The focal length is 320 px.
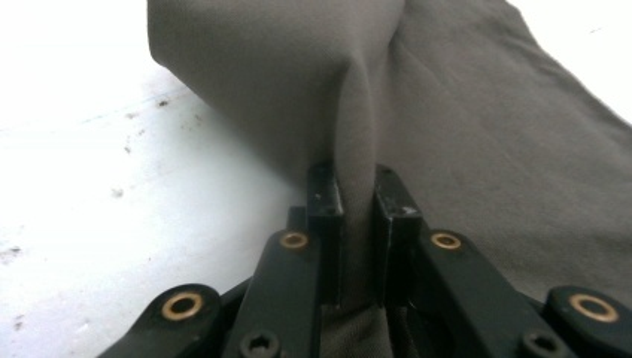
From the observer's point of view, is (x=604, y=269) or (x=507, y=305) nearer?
(x=507, y=305)

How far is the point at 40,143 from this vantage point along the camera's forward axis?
117mm

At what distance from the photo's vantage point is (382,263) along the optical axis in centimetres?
8.0

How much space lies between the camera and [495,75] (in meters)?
0.153

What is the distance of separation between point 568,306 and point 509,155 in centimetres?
7.7

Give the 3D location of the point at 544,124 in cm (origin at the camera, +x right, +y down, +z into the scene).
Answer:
(9.5, -2.3, 13.4)

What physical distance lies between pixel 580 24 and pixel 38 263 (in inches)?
11.63

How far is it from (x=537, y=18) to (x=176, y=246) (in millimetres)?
239

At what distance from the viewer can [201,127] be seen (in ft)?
0.422

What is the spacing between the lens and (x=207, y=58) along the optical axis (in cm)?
9.2

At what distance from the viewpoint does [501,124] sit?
5.22 inches

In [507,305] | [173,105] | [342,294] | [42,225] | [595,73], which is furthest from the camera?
[595,73]

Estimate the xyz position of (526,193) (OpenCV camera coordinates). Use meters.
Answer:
(0.071, 0.004, 0.108)

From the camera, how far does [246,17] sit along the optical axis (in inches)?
3.39

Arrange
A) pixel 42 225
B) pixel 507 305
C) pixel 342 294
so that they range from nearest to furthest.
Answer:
pixel 507 305
pixel 342 294
pixel 42 225

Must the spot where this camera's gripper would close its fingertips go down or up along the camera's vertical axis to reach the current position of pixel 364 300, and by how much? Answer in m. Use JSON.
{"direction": "down", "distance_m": 0.024}

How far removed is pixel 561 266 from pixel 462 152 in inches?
1.84

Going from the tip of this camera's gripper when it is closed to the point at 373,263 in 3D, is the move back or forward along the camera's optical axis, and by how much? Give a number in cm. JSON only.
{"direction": "back", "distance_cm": 2.9}

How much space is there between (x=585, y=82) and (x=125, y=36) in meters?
0.233

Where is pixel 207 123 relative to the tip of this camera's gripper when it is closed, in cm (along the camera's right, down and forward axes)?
(-5.3, -3.0, 1.7)

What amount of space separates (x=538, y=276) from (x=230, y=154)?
0.356 ft

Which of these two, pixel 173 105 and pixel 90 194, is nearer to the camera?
pixel 90 194

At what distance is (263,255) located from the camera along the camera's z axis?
0.069 metres

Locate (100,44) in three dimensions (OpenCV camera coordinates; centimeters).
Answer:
(-9.9, -6.2, 14.7)

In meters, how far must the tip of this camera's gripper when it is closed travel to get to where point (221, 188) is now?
0.044

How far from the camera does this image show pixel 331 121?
0.307 feet
